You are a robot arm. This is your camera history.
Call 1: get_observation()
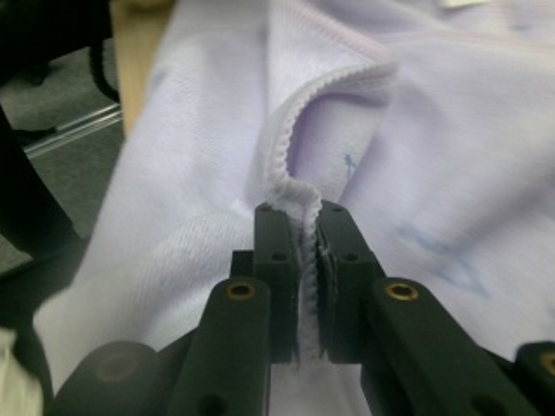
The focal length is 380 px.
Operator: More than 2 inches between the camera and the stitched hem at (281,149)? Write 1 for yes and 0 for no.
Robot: 1
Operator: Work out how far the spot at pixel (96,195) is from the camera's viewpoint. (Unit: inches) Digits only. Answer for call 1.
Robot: 42.2
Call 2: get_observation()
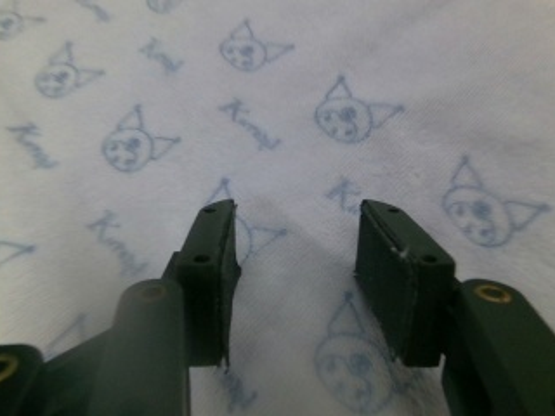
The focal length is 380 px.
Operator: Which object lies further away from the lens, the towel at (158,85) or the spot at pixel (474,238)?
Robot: towel at (158,85)
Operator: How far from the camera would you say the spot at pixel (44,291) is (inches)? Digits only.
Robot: 5.4
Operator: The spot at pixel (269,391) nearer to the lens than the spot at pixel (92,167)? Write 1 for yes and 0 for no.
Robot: 1
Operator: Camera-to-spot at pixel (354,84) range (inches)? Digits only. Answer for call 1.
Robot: 6.4
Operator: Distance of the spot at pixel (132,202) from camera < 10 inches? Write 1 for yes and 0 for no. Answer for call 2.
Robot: 1
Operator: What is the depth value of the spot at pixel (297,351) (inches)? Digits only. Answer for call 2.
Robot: 4.8
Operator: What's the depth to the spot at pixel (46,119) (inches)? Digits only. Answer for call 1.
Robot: 50.0
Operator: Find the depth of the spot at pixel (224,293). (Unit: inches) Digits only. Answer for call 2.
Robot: 3.0
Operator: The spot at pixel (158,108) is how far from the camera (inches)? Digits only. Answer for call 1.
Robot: 7.0
